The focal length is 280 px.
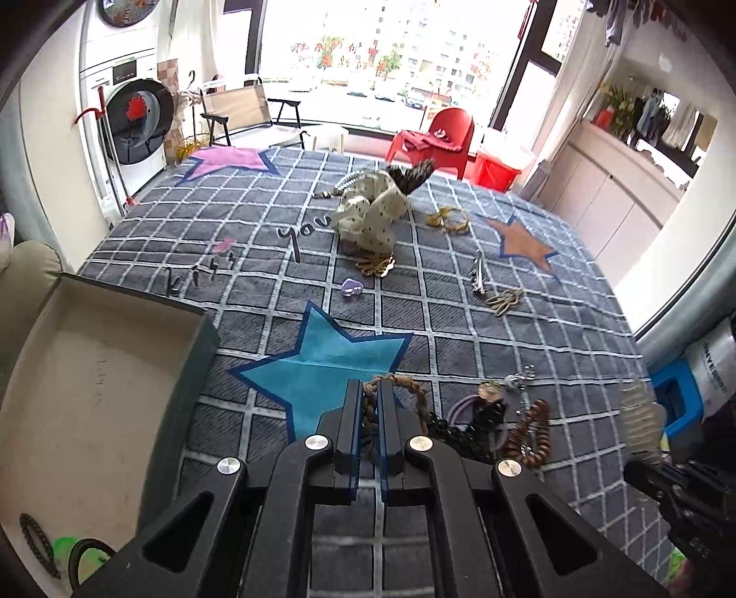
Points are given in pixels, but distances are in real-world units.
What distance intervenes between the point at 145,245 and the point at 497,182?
185.7 centimetres

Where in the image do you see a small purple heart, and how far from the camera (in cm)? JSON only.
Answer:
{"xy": [351, 287], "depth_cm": 24.3}

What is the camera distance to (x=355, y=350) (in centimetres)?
21.0

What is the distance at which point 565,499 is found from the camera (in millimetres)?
154

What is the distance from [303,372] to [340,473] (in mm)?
126

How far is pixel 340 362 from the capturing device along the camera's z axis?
0.663 ft

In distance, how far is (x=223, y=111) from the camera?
1053mm

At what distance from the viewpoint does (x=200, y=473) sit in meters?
0.133

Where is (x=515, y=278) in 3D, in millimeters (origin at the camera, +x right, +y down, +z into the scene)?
(173, -44, 308)

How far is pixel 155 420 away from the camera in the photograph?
142 mm

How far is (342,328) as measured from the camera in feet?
0.727

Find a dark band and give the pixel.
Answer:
(39, 542)

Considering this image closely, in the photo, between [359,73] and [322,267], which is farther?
[359,73]

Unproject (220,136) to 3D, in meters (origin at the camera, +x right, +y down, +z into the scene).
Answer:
(-0.750, -0.886, 1.061)

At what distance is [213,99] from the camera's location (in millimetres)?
981

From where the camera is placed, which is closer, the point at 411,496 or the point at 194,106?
the point at 411,496

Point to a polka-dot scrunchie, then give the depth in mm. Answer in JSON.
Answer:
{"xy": [372, 215], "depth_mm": 252}

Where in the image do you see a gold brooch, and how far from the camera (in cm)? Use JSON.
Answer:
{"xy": [377, 267], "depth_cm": 26.7}

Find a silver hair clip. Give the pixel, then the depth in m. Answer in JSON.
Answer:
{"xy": [478, 275], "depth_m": 0.285}

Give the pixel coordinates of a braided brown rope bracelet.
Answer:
(416,391)

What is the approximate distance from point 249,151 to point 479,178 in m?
1.612

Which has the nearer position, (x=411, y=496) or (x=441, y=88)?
(x=411, y=496)

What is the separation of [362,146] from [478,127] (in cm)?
83.6
